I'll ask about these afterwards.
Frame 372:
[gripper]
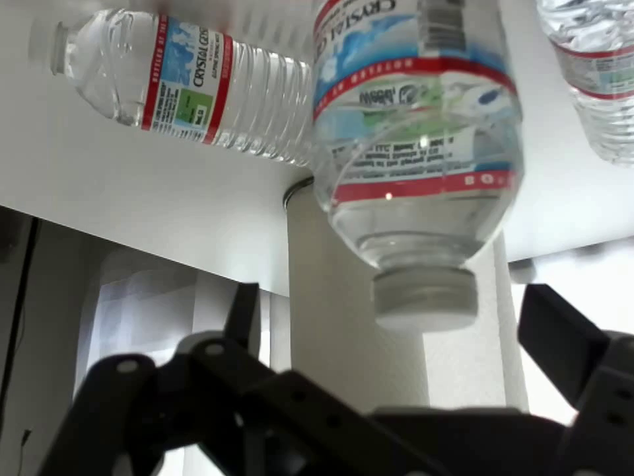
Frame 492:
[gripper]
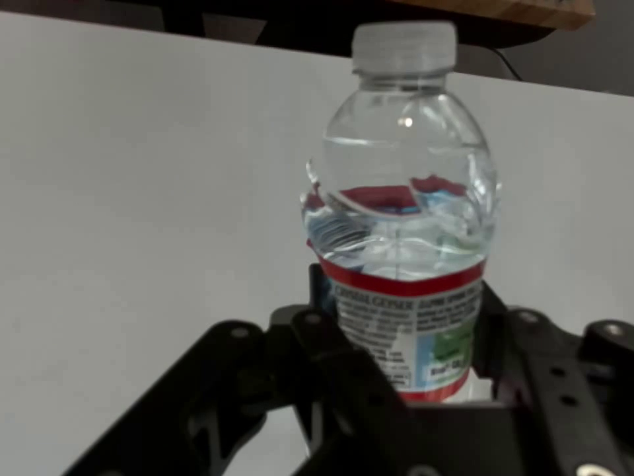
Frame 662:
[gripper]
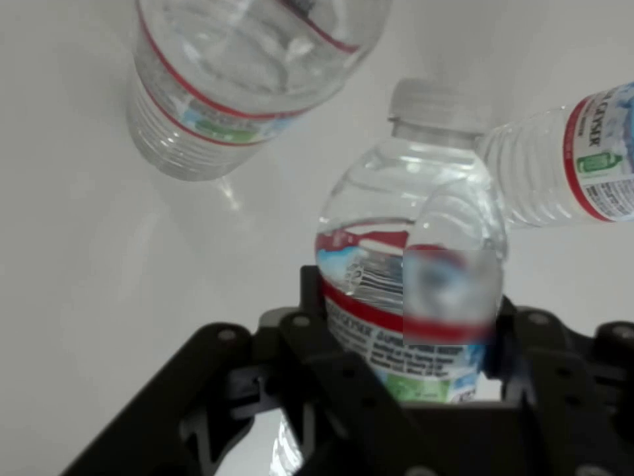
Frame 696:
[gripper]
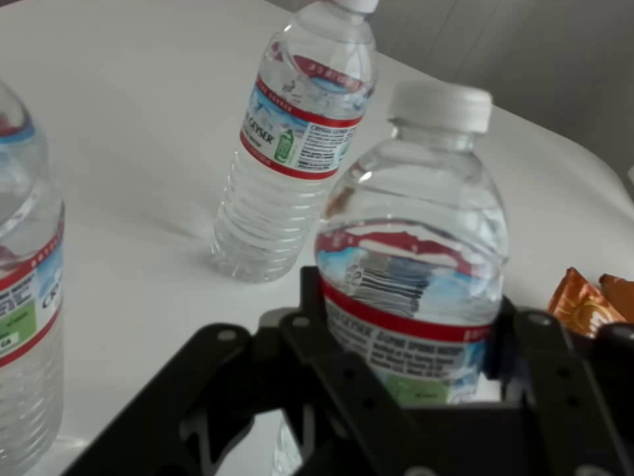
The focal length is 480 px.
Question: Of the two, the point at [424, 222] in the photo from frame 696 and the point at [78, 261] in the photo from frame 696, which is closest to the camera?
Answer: the point at [424, 222] in the photo from frame 696

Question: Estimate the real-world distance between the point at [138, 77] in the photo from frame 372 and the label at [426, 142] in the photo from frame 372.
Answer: roughly 17.3 cm

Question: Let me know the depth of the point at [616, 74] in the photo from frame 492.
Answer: roughly 128.0 cm

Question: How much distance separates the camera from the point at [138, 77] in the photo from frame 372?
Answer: roughly 25.0 cm

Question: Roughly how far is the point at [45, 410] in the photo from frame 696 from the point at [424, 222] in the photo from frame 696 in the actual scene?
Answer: roughly 16.0 cm

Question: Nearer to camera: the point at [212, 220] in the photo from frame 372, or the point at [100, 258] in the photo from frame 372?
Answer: the point at [212, 220] in the photo from frame 372

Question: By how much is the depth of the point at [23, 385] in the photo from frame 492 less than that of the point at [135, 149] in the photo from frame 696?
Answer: 18.6 cm

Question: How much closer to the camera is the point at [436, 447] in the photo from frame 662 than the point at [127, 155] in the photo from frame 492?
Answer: 16.8 cm

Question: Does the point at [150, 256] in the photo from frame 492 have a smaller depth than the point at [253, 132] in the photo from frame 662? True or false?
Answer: false

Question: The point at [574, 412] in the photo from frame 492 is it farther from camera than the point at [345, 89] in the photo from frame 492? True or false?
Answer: false

